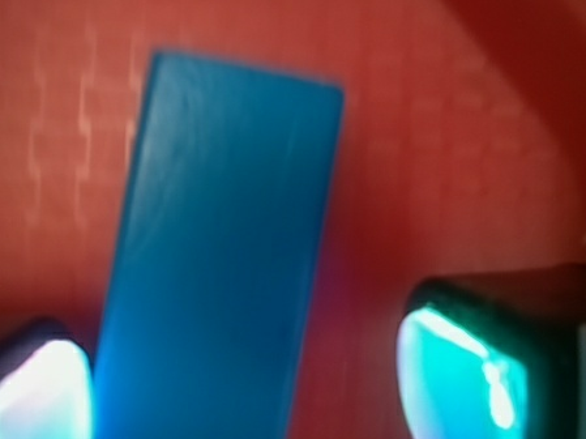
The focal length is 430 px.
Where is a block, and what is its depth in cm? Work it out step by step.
Location: (221, 265)
Opposite edges: (117, 253), (311, 286)
Size in pixels = sqrt((311 - 117)^2 + (286 - 253)^2) = 197 px
Physical size: about 3.8 cm
Depth = focal length * physical size / size in pixels = 430 * 3.8 / 197 = 8.3 cm
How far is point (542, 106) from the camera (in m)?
0.102
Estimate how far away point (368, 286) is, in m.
0.100
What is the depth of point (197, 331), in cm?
8.1
